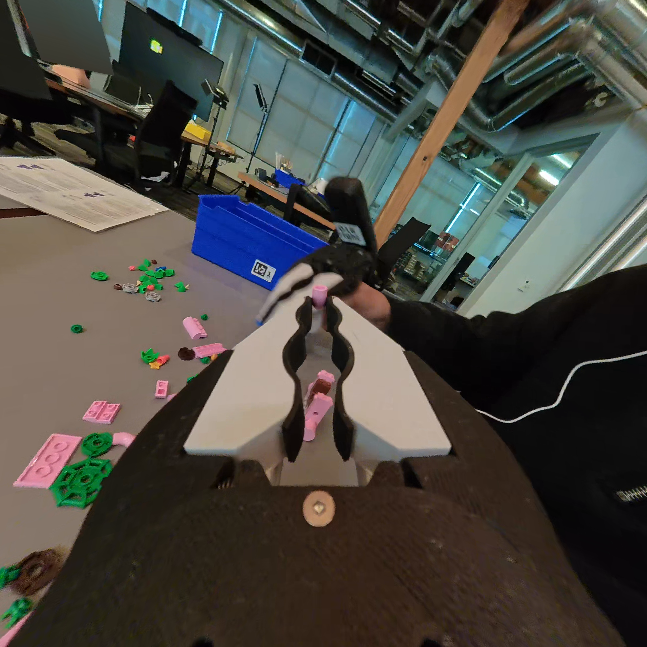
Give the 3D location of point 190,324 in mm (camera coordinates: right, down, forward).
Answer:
(-157, 1, 320)

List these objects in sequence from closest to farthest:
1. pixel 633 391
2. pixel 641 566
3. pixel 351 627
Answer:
pixel 351 627 < pixel 641 566 < pixel 633 391

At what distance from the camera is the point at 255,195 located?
1821 mm

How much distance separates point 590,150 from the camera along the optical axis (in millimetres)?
2386

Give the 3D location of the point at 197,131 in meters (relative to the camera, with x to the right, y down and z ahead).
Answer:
(-1.601, -2.441, 3.453)

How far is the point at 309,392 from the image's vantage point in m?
0.306

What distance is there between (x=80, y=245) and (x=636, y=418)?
24.50 inches

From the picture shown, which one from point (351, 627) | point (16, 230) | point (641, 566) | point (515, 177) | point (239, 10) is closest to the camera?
point (351, 627)

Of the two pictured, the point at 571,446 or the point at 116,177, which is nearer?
the point at 571,446

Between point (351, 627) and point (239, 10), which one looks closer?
point (351, 627)

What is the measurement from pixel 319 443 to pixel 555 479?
0.214 m

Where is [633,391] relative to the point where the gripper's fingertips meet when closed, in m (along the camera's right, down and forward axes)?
(0.270, 0.073, 0.084)

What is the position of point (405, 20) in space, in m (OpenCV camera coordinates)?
(0.994, -3.692, 3.302)

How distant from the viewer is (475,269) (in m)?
4.593

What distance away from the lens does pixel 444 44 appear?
9.740 ft

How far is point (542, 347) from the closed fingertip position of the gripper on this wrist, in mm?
343

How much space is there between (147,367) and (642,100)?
338.4 centimetres

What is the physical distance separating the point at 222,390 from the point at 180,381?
0.209 m

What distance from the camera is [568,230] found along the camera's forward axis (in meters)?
2.534

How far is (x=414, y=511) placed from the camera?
0.164 ft

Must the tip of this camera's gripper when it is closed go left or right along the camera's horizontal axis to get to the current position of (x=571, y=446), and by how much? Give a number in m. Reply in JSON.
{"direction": "right", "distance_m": 0.225}

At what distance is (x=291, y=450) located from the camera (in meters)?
0.073

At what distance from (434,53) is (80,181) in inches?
161.16

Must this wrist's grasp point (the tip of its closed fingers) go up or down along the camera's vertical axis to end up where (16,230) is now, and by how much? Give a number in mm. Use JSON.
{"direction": "up", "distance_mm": 95}

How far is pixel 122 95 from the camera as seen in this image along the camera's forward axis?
3.277 metres

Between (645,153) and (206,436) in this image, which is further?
(645,153)

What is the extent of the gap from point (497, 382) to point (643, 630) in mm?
254
